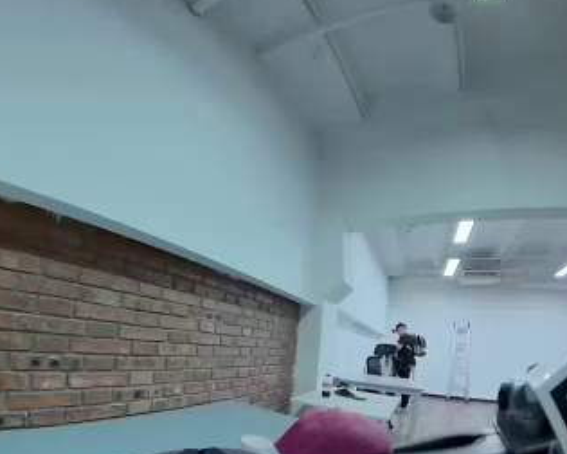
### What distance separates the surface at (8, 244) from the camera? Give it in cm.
49.6

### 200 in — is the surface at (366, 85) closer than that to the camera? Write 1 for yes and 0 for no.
1

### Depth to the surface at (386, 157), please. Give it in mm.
2393

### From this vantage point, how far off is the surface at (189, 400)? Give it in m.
0.965

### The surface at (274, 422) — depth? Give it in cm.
94.4

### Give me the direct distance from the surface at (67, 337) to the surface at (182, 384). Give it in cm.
56.1

